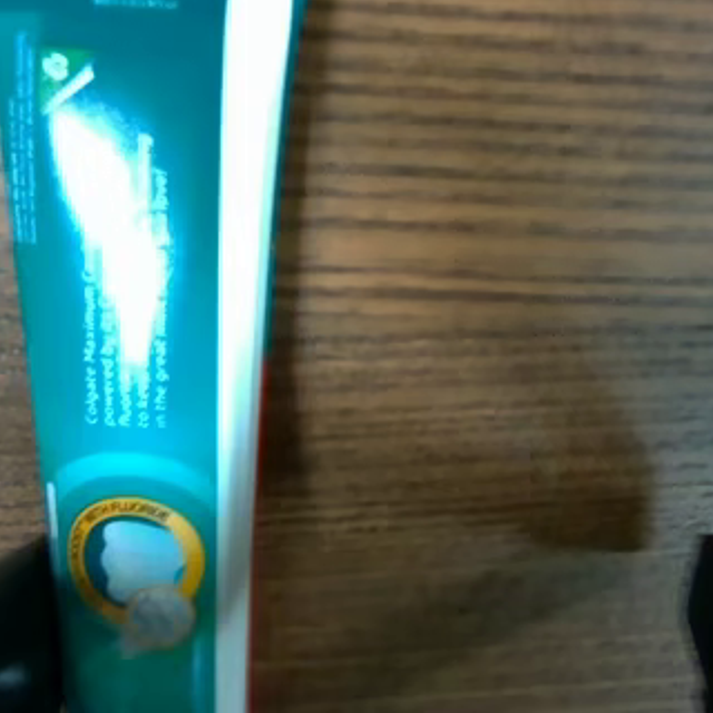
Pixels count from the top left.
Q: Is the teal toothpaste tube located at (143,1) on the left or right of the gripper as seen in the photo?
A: left
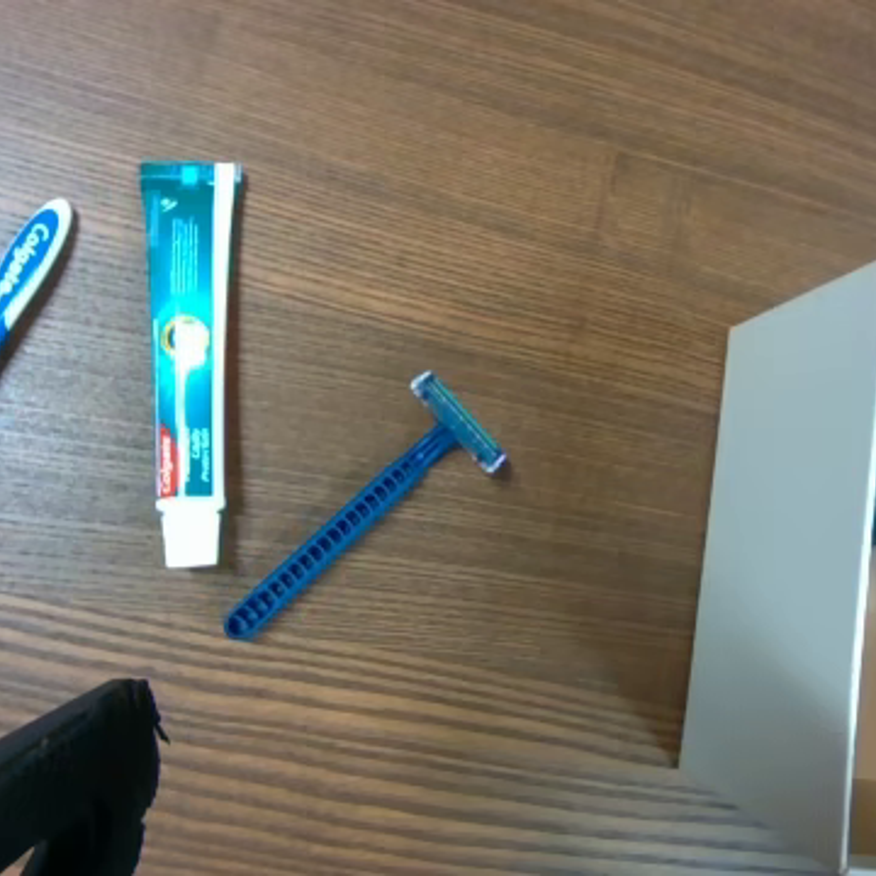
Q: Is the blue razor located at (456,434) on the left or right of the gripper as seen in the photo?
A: left
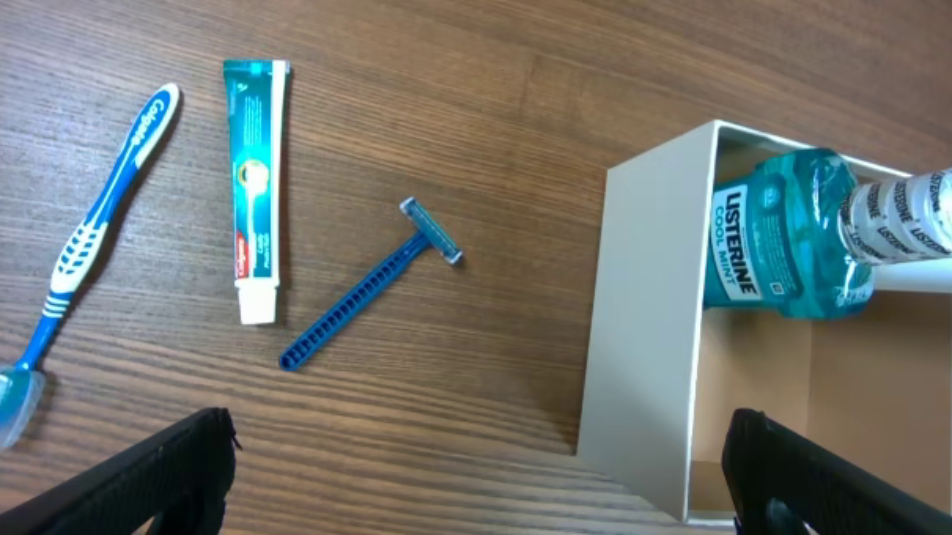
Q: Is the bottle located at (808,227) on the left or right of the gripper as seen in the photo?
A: right
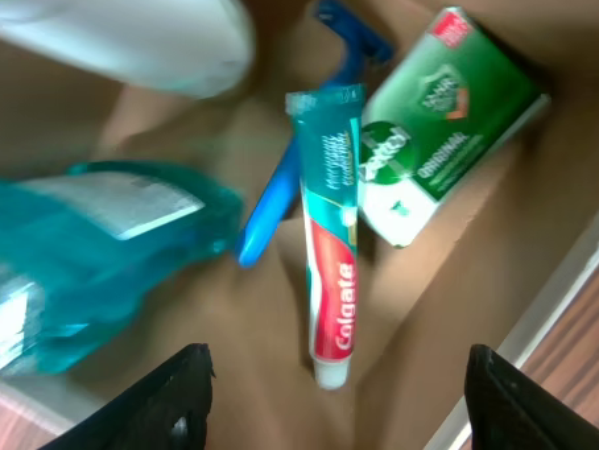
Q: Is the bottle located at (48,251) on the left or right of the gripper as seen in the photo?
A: left
